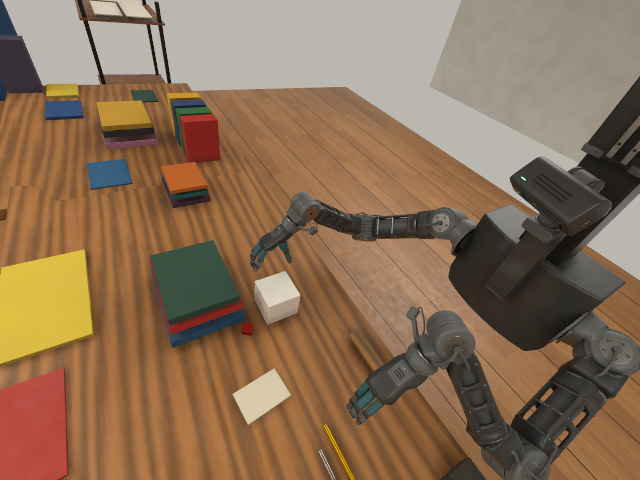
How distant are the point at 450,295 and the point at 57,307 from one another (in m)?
2.246

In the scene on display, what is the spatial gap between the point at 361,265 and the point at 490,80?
5.021m

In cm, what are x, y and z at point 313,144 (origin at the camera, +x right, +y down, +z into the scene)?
(-7.8, -115.0, 374.8)

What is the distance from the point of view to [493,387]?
6.028 feet

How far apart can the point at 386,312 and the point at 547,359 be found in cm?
108.2

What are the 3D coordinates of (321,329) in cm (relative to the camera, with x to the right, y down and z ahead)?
(0.5, 29.3, 102.0)

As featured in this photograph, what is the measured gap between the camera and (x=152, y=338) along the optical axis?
91.1 centimetres

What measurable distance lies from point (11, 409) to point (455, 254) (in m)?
1.240

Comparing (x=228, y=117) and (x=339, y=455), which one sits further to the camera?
(x=228, y=117)

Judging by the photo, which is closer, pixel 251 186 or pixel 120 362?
pixel 120 362

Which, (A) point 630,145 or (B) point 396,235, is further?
(B) point 396,235

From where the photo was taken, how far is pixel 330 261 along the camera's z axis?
7.798 ft

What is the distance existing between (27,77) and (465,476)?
109.33 inches

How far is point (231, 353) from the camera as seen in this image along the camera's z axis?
915mm

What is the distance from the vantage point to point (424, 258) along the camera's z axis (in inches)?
101.16

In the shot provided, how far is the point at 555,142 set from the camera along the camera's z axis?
4.850 meters

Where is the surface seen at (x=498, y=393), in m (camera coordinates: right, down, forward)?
(1.041, 0.895, 1.815)

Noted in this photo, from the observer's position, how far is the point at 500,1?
197.18 inches

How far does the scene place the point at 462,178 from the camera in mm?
3711

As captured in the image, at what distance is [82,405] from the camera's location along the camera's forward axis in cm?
76.3

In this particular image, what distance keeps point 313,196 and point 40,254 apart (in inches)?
84.72

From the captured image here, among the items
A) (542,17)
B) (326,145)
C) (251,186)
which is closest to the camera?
(251,186)

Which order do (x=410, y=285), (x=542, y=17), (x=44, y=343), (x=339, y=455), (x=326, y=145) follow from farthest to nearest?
(x=542, y=17), (x=326, y=145), (x=410, y=285), (x=44, y=343), (x=339, y=455)
